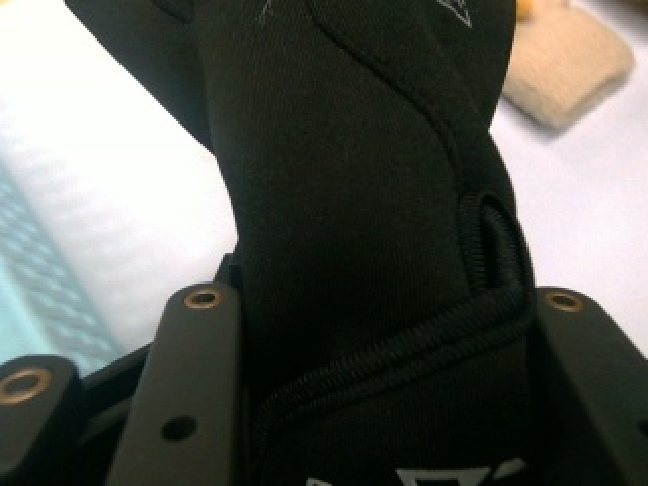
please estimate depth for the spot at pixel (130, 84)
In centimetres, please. 27.6
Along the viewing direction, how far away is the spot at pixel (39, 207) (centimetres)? 24.4
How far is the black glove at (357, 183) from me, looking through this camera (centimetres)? 7.2
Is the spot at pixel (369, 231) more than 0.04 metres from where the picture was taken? yes
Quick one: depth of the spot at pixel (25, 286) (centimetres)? 15.9
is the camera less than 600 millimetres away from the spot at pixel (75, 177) yes
